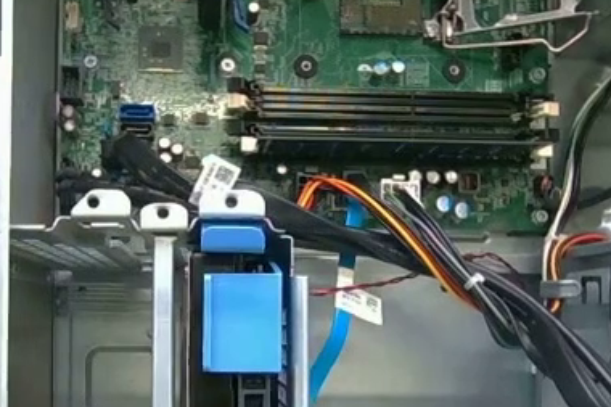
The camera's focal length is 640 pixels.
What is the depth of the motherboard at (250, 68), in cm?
31.6
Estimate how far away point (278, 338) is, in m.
0.169
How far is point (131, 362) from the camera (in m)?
0.320
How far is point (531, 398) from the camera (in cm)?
33.4
